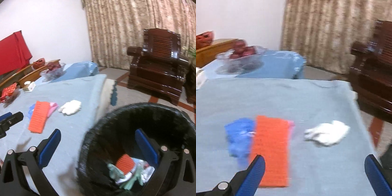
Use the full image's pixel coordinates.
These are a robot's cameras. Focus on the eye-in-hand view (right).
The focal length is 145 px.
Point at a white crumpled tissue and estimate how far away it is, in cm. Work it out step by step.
Position in the image: (327, 133)
Opposite edges: (306, 139), (350, 128)
Size in the image = √((350 − 306)² + (139 − 128)²) = 45 px
Real size ≈ 10.0 cm
Distance from the camera = focal length × real size ÷ size in the image = 145 × 10.0 ÷ 45 = 32.2 cm
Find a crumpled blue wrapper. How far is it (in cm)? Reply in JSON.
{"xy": [239, 136], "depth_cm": 24.4}
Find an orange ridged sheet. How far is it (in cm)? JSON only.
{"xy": [272, 151], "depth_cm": 24.4}
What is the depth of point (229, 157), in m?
0.25
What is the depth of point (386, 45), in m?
1.45
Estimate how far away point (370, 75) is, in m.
1.23
